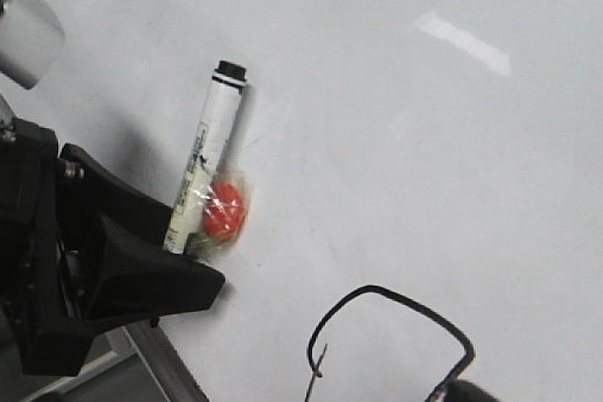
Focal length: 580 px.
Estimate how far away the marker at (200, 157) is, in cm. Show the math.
True span: about 1.4 cm
Edge pixels: (190, 154), (220, 163)
Span in the image = sqrt((220 - 190)^2 + (163 - 154)^2) = 31 px
Depth = focal length * true span / span in the image = 580 * 1.4 / 31 = 26.2 cm
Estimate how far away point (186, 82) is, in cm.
30.9
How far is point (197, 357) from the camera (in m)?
0.314
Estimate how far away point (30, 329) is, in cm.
19.8
